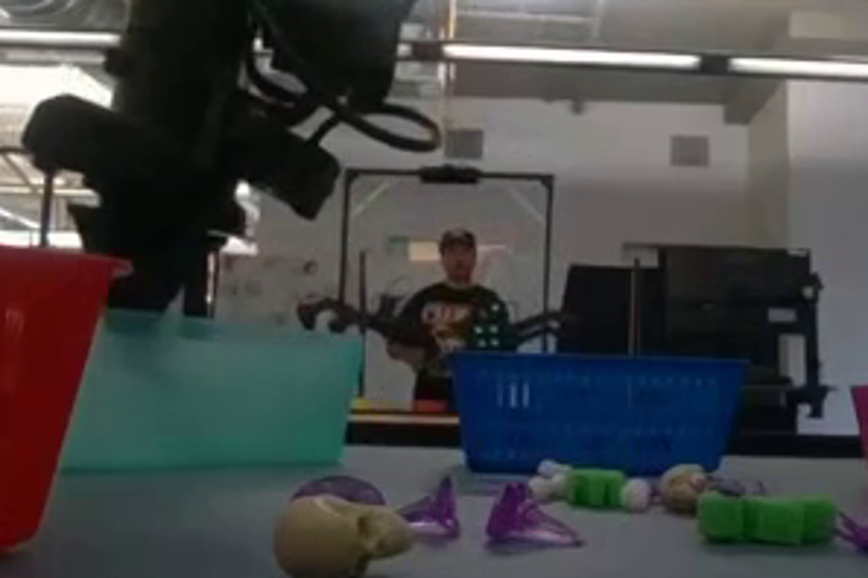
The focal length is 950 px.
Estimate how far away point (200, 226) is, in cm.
44.8
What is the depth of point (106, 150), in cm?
38.2
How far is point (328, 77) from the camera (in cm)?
49.4
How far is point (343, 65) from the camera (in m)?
0.487
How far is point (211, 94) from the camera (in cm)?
46.1
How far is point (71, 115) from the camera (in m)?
0.382
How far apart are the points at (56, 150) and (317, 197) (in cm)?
12.3
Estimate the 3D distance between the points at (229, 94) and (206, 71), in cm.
1.6
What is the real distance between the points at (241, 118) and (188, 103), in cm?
2.5
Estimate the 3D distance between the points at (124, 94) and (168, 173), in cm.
9.3
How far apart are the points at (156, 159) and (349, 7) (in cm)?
14.4
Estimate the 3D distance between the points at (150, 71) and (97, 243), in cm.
8.5
